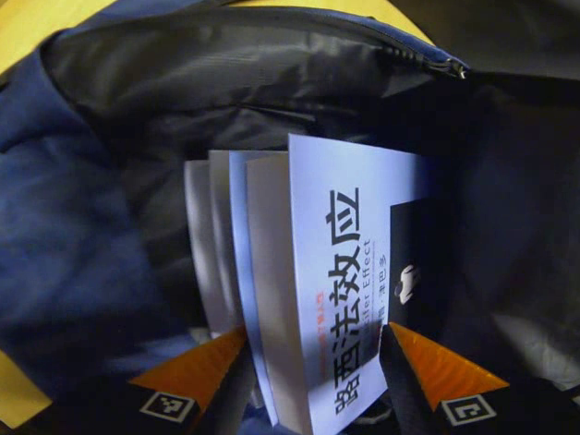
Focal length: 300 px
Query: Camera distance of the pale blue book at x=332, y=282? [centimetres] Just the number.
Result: 9.8
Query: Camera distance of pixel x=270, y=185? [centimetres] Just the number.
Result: 8.7
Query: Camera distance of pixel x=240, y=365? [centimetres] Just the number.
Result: 10.1
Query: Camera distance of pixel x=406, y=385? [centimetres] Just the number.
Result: 8.0
